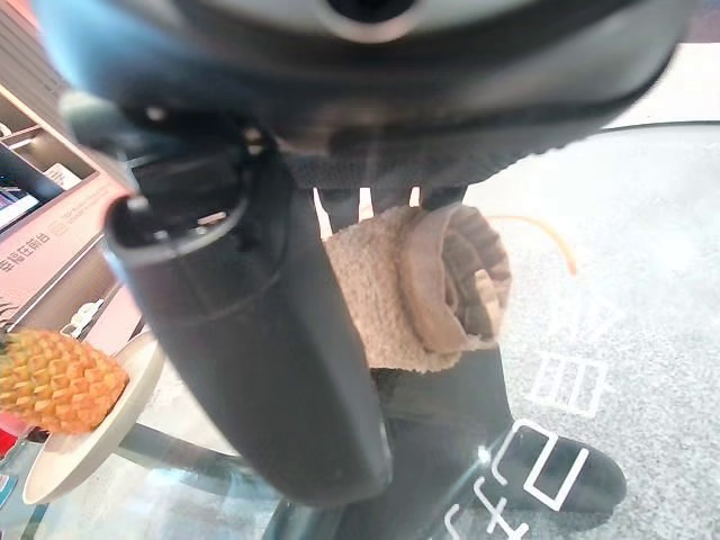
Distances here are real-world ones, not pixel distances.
how far apart pixel (480, 72) and pixel (554, 405)
Round it.
Looks like 5 inches.

how far apart pixel (514, 518) and pixel (102, 113)
Round it.
Looks like 6 inches.

how far apart pixel (311, 521) and pixel (447, 441)
Round it.
Looks like 3 inches.

Would pixel (480, 72) be more than 1 inch from the camera in this shot? Write 1 for yes and 0 for no.
1

Now determine: pixel (514, 518) or pixel (102, 113), which is farther from the camera?
Pixel (514, 518) is farther.

Estimate depth: pixel (311, 521). Round it.
6 inches, roughly.

Depth estimate for pixel (447, 441), please. Round it.
About 5 inches.

What's the range from the camera to pixel (554, 405)? Round it.
Somewhere near 5 inches.

